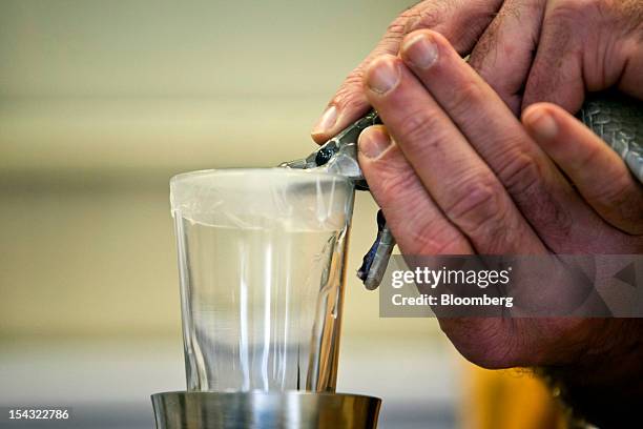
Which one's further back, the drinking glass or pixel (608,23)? Pixel (608,23).
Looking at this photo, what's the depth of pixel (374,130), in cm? Around 56.4 cm.
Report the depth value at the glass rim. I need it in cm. Around 47.7 cm.
